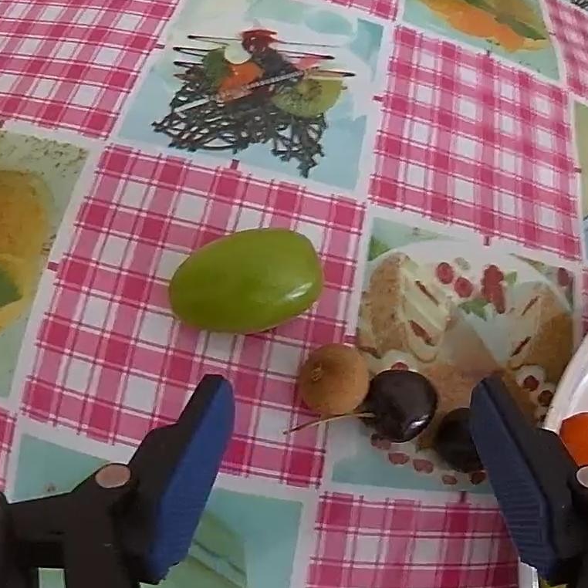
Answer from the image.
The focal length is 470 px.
What is wider in real life, the green fruit at (251, 280) or the small kiwi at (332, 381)? -> green fruit
In this photo, with respect to the dark plum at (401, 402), does the green fruit at (251, 280) appear left or right? -> left
can you tell me if the green fruit at (251, 280) is down or up from the small kiwi in the picture? -> up
Considering only the image's vertical axis, to reach the green fruit at (251, 280), which way does the dark plum need to move? -> up
